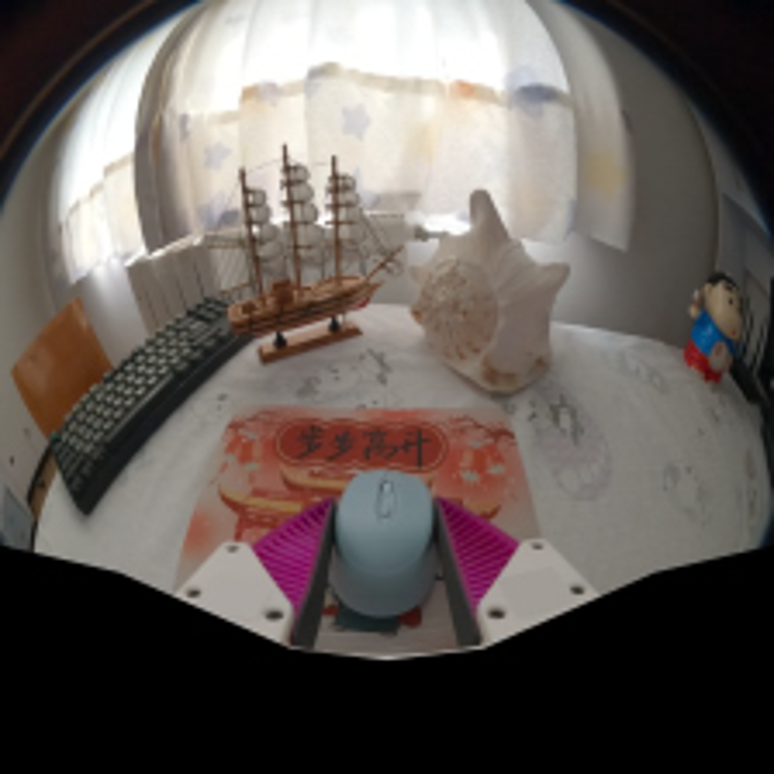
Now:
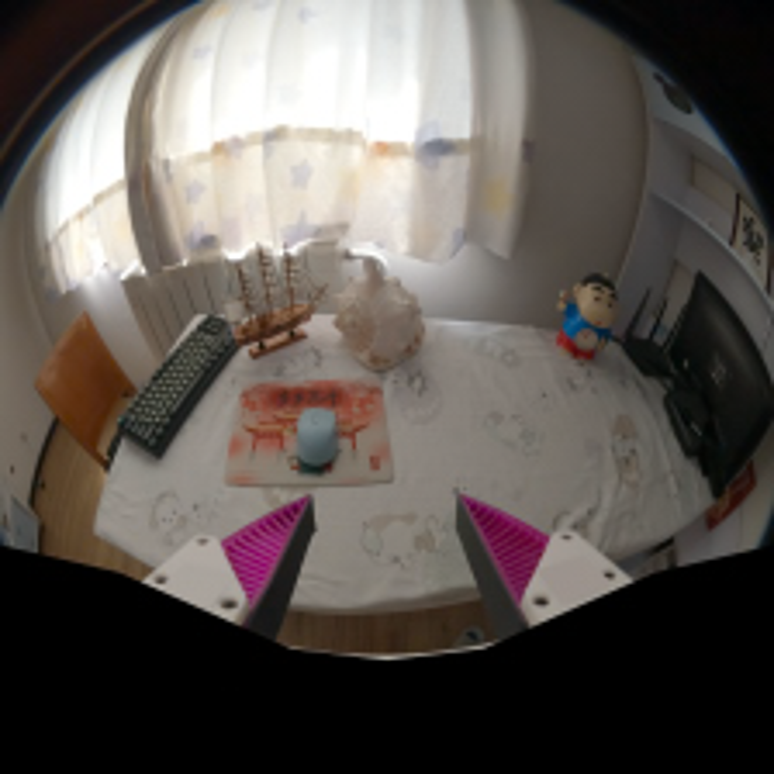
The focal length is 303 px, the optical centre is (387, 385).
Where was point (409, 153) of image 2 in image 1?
[500, 101]
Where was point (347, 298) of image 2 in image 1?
[438, 264]
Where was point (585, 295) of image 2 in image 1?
[718, 297]
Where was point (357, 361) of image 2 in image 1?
[457, 376]
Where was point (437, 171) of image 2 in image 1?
[542, 119]
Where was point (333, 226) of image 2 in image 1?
[397, 195]
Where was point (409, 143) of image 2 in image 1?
[498, 90]
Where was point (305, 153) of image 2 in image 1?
[361, 98]
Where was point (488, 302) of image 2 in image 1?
[592, 313]
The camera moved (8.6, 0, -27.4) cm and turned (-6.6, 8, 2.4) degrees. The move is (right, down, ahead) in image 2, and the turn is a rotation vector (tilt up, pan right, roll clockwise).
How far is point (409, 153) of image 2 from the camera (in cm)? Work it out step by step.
In image 1: (500, 101)
Lens distortion: too large to triangulate
Depth by eye ≈ 53.7 cm
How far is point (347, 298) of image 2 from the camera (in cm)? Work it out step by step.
In image 1: (438, 264)
Lens distortion: too large to triangulate
Depth by eye ≈ 56.9 cm
